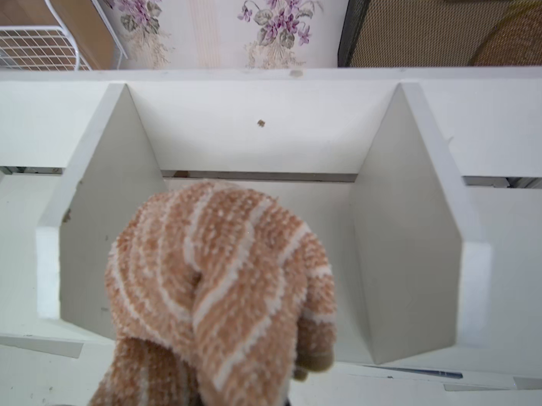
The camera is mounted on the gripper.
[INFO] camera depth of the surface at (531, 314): 21.8 centimetres
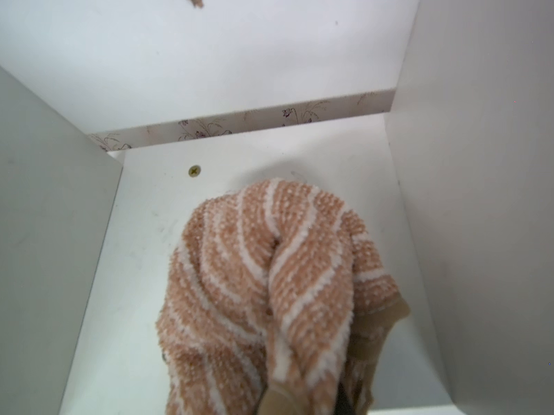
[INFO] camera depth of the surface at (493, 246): 5.9 centimetres
